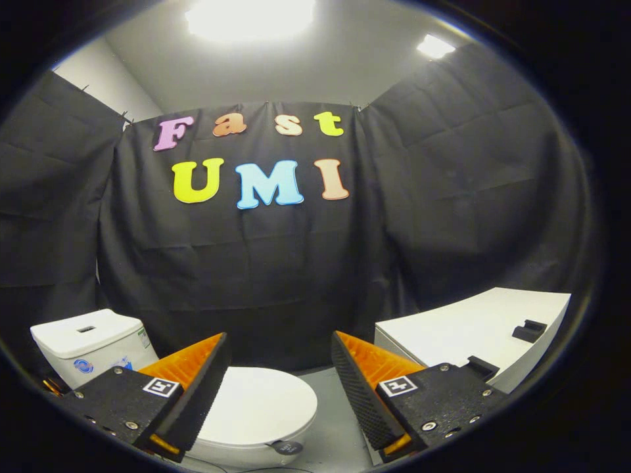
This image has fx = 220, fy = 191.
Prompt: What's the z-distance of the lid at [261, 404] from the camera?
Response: 31.5 centimetres

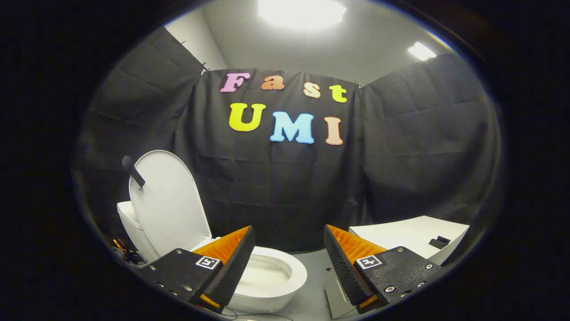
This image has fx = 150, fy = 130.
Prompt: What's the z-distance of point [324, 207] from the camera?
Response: 118.0 centimetres

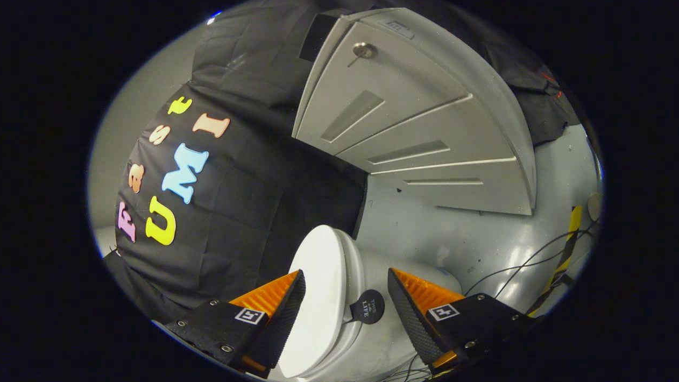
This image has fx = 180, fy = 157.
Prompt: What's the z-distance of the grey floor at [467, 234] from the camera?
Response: 38.0 centimetres

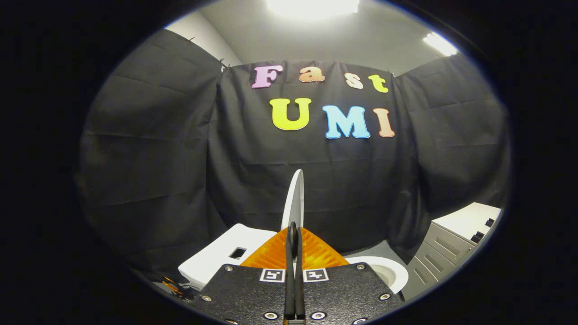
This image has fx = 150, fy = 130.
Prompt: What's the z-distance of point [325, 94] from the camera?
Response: 103.2 centimetres

